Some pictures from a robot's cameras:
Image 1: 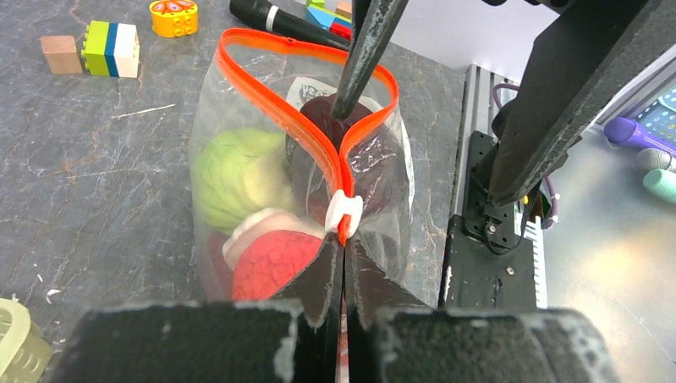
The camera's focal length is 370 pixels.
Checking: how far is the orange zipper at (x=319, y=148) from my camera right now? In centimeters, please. 15.8 centimeters
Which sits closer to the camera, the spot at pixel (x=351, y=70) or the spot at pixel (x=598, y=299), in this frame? The spot at pixel (x=351, y=70)
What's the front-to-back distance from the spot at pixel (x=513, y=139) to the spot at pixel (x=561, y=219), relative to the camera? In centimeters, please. 39.9 centimeters
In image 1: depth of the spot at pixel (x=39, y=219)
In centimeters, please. 33.3 centimeters
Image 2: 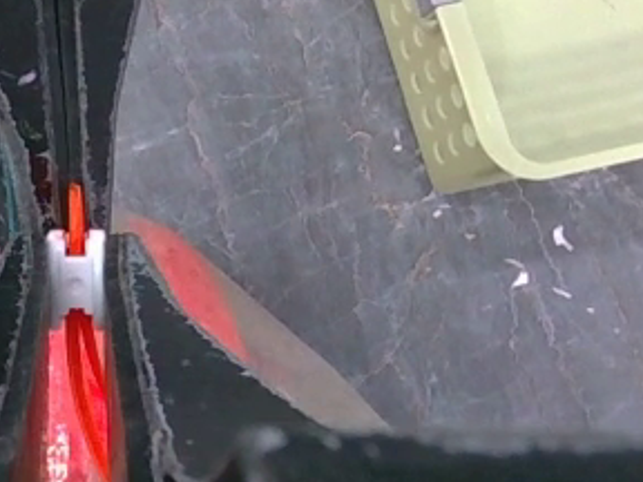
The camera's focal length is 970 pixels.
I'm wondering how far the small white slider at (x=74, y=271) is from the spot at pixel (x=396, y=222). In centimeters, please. 27.6 centimeters
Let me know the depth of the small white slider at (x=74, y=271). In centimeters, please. 14.6 centimeters
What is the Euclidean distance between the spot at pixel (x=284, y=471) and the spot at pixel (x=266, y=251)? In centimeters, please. 36.3 centimeters
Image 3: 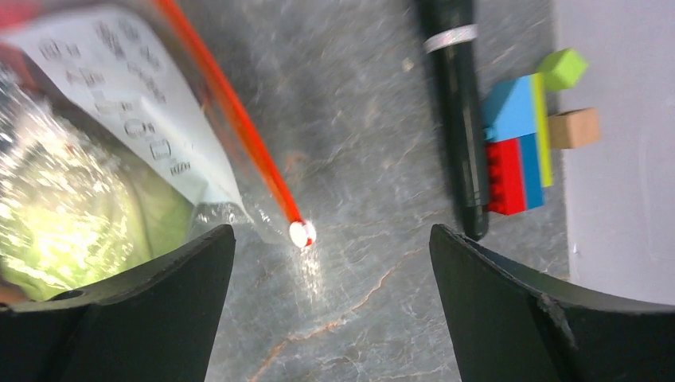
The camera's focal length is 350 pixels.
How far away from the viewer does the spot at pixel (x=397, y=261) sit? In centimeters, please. 30.8 centimeters
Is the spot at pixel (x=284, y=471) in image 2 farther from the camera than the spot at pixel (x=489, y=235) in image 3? No
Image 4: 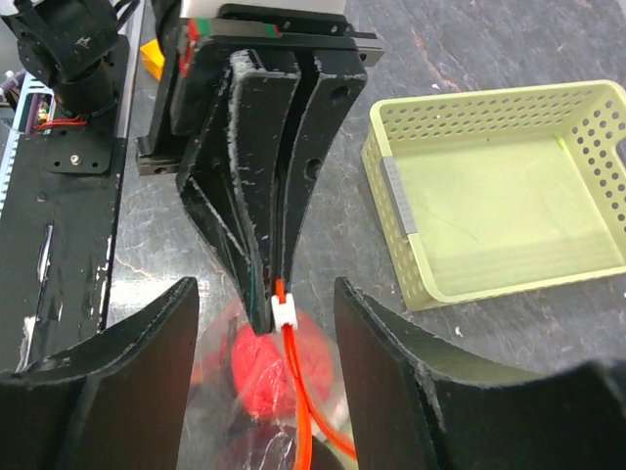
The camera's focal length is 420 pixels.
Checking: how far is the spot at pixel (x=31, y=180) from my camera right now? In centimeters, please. 41.9 centimeters
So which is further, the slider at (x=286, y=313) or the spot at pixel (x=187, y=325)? The slider at (x=286, y=313)
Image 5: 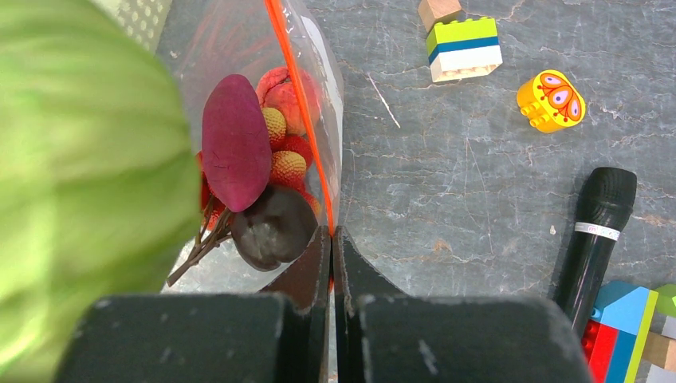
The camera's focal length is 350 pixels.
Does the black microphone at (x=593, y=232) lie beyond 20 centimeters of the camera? Yes
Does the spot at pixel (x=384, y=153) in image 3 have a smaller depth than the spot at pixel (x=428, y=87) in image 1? Yes
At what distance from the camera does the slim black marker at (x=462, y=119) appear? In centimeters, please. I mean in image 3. 27.2 centimeters
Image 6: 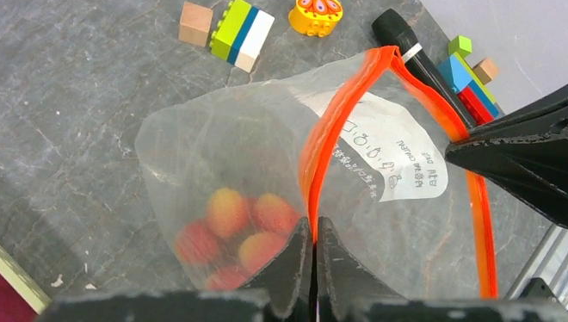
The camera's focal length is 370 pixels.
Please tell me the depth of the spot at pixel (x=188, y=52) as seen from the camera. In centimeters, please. 43.2 centimeters
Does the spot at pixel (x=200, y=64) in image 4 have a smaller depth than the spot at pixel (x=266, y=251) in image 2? Yes
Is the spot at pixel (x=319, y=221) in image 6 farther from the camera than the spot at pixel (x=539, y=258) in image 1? No
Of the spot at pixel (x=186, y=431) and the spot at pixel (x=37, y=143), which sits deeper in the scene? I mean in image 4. The spot at pixel (x=37, y=143)
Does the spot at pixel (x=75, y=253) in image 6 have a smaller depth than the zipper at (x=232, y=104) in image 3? No
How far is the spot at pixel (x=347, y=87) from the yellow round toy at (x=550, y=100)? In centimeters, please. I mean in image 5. 20.7 centimeters
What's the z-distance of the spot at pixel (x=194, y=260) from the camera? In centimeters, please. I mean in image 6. 36.1 centimeters
